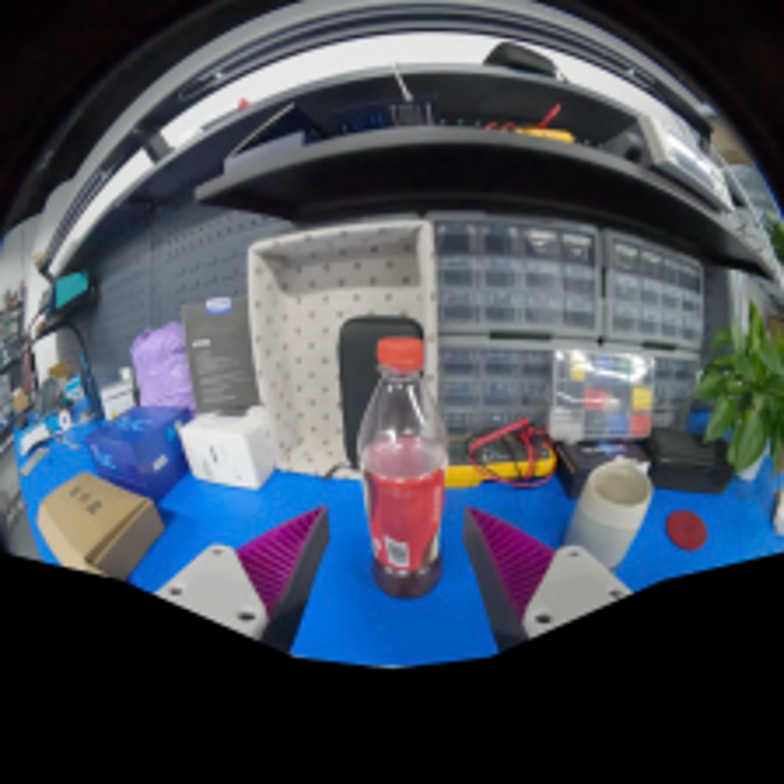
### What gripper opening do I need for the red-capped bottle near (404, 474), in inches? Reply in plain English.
The red-capped bottle near (404, 474) has a width of 2in.

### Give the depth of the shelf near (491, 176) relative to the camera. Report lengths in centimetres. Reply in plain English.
The depth of the shelf near (491, 176) is 35cm.

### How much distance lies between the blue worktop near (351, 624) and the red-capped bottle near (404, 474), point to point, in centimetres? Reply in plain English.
Between the blue worktop near (351, 624) and the red-capped bottle near (404, 474), the distance is 18cm.

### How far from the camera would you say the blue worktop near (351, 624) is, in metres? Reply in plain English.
The depth of the blue worktop near (351, 624) is 0.23m.

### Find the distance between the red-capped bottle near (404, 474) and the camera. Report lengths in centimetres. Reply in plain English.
From the lens, the red-capped bottle near (404, 474) is about 20cm away.

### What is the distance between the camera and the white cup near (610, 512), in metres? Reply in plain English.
The white cup near (610, 512) sits 0.21m from the camera.

